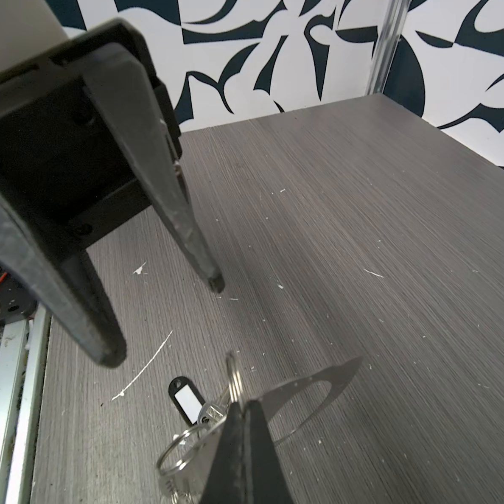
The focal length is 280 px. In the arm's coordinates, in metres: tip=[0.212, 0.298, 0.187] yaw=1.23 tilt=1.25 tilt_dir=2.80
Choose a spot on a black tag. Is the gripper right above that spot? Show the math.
Black tag: at (186, 401)
Where the gripper would land: (254, 495)
Gap right in the picture ≈ -0.063 m
Gap up in the picture ≈ 0.064 m
Picture right, in the arm's axes = (cos(yaw), sin(yaw)) = (cos(1.23), sin(1.23)) = (0.334, 0.942)
Picture up, in the arm's axes = (-sin(yaw), cos(yaw)) = (-0.942, 0.334)
Move = gap right × picture right + gap up × picture up = -0.063 × (0.334, 0.942) + 0.064 × (-0.942, 0.334) = (-0.081, -0.038) m
New position = tip + move = (0.212, 0.298) + (-0.081, -0.038) = (0.131, 0.260) m
Length of the move = √((-0.081)² + (-0.038)²) = 0.089 m
Lined up (within 0.02 m)? 0.089 ≥ 0.02, so no
